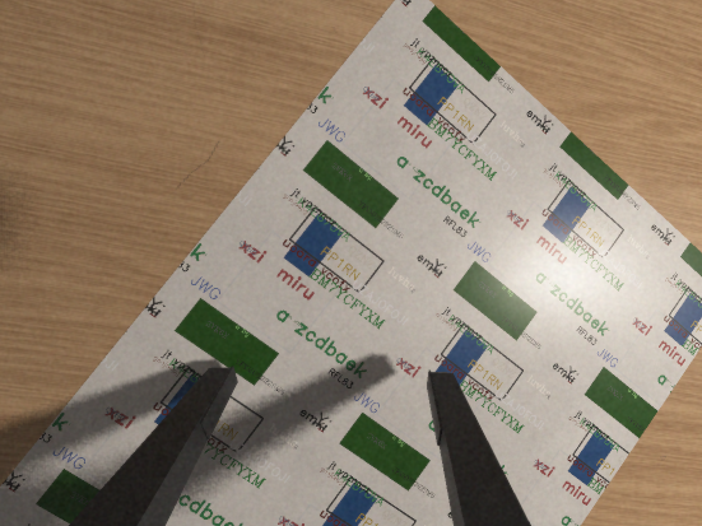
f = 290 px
**Question:** Give the depth of the spot at (111, 145) relative to the camera.
**Answer:** 11.5 cm

**Question:** Report the depth value at the spot at (275, 71).
**Answer:** 11.8 cm

**Question:** Distance of the spot at (275, 71) relative to the spot at (340, 102)?
**Answer:** 2.8 cm

**Question:** Need depth of the spot at (700, 55) from the camera.
**Answer:** 12.9 cm

**Question:** Could you estimate how far the spot at (265, 75) is from the camera?
**Answer:** 11.7 cm

**Question:** depth of the spot at (288, 203)
**Answer:** 11.9 cm

**Question:** What's the z-distance of the spot at (614, 311) from the camera?
**Answer:** 12.9 cm

